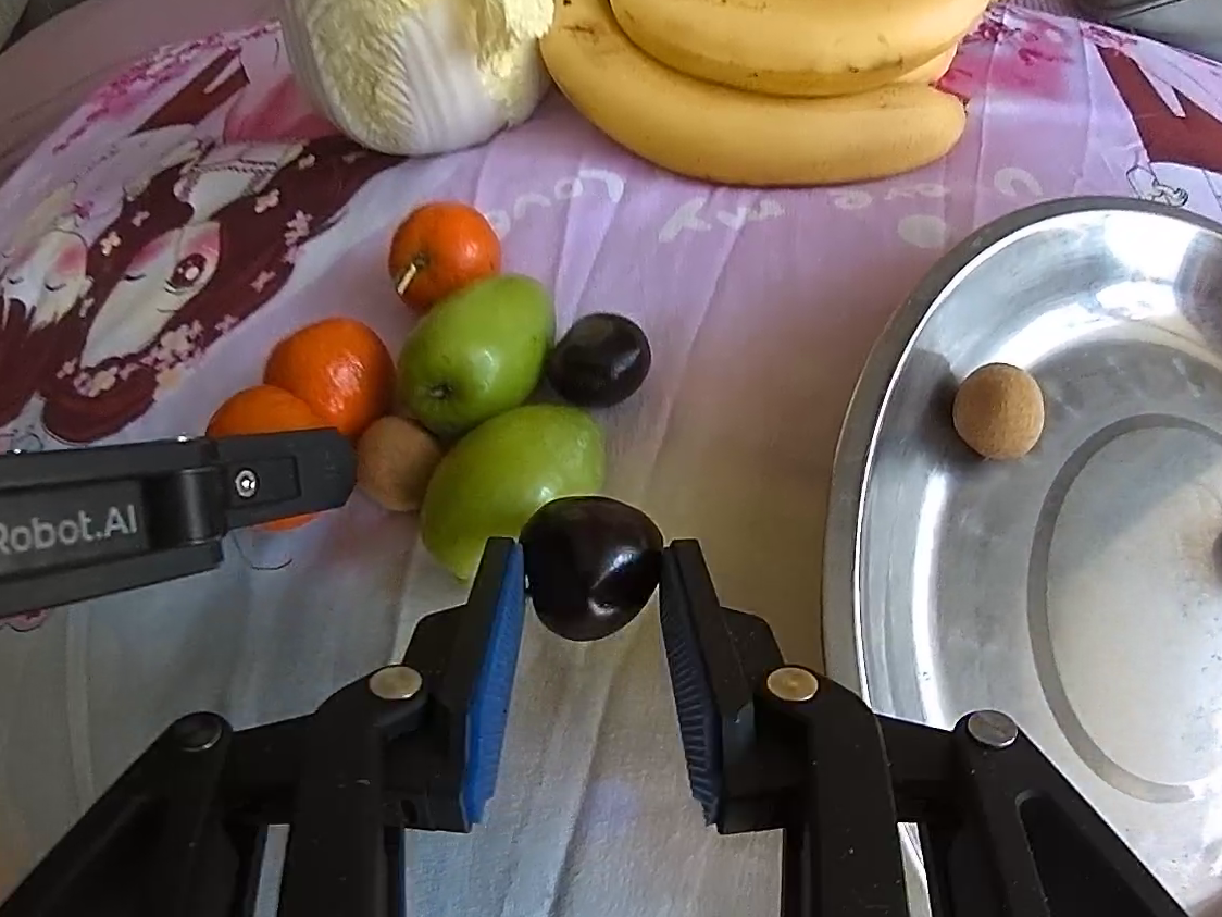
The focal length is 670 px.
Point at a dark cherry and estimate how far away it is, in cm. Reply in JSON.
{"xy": [593, 554], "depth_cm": 11.8}
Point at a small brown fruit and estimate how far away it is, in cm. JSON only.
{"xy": [997, 406], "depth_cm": 14.6}
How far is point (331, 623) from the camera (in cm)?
16.4
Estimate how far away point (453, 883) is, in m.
0.119
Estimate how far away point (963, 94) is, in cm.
24.9
